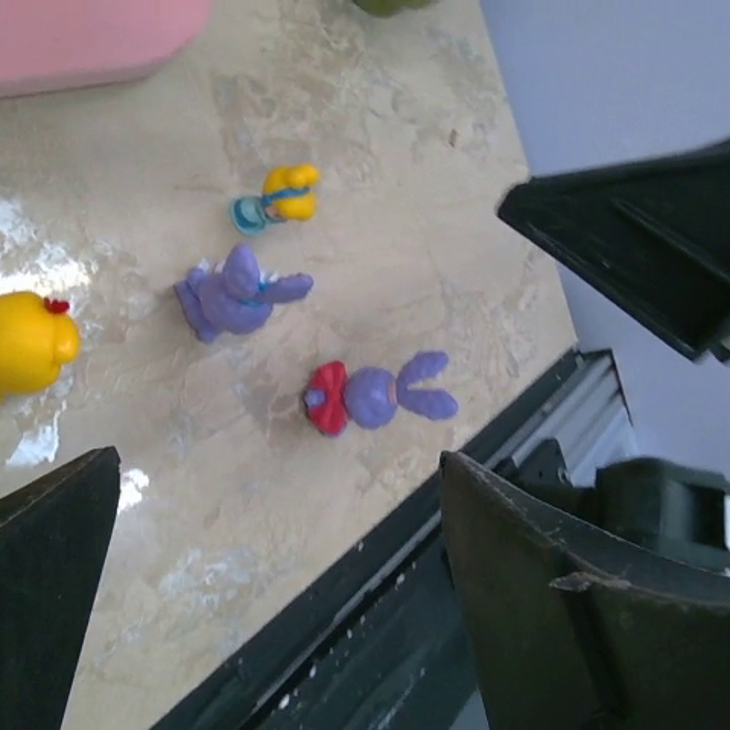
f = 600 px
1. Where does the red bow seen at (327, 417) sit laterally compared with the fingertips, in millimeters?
For the red bow seen at (327, 417): 20 mm to the right.
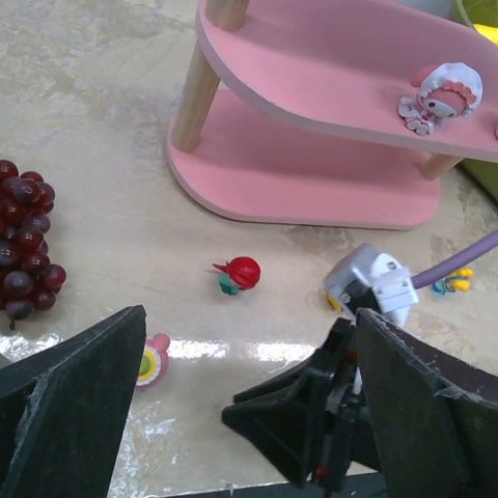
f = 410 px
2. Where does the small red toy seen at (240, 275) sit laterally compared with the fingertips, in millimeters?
For the small red toy seen at (240, 275): 21 mm to the left.
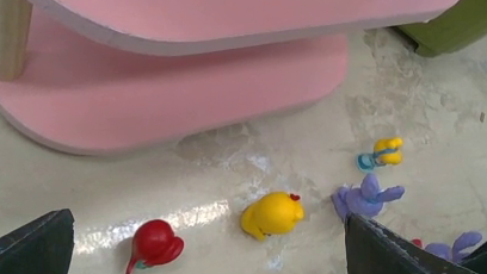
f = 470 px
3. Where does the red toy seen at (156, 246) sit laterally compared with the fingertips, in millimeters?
For the red toy seen at (156, 246): 47 mm to the left.
